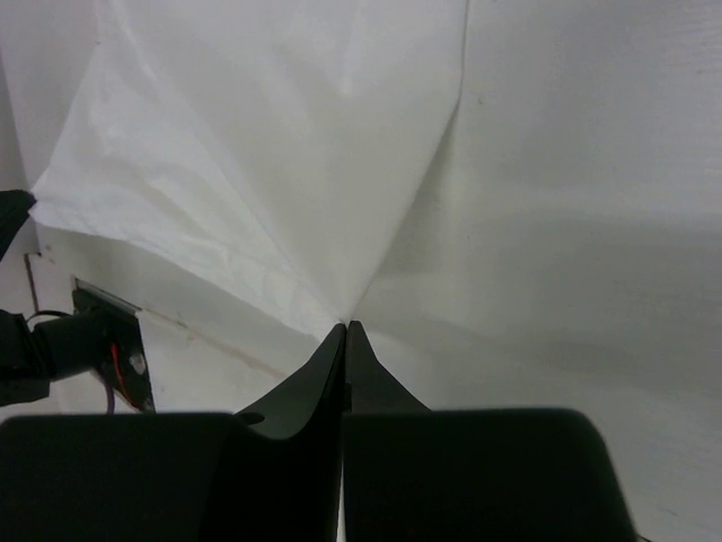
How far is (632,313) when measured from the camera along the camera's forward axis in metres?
0.143

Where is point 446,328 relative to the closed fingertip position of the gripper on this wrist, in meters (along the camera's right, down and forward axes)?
(0.041, 0.004, 0.043)

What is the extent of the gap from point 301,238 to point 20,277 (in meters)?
0.669

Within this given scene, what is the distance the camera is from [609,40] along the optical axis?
0.431 ft

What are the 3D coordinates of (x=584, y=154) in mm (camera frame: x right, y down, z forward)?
(72, -39, 142)

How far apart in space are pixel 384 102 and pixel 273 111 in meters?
0.070

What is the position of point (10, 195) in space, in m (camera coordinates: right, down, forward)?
(-0.261, -0.059, 0.325)

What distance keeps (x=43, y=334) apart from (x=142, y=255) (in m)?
0.138

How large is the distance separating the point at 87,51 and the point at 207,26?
0.196m

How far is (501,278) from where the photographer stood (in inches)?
6.72

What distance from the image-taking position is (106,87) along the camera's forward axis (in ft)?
1.095

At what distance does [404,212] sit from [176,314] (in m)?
0.254

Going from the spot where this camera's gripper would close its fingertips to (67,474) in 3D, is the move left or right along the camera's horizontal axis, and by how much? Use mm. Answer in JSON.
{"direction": "left", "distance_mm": 16}

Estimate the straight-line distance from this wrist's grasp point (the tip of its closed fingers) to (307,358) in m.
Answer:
0.118

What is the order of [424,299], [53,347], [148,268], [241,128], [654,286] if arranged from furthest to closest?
[53,347] > [148,268] > [241,128] > [424,299] > [654,286]

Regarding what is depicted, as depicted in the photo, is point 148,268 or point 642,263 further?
point 148,268

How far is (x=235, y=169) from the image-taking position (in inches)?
9.93

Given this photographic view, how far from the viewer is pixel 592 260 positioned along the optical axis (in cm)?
14.8

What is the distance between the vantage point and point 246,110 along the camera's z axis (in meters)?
0.238

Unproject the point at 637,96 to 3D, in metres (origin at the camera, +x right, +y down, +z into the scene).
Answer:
(0.081, -0.053, 0.130)

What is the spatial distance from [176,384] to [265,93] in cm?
26.7

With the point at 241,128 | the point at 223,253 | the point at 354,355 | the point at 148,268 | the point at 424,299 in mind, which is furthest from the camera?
the point at 148,268

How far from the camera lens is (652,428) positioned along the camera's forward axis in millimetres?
146

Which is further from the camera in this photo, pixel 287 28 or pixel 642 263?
pixel 287 28

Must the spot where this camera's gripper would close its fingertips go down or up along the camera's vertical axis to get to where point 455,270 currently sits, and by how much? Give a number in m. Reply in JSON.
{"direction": "up", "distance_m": 0.021}

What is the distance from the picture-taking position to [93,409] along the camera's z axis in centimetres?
57.9
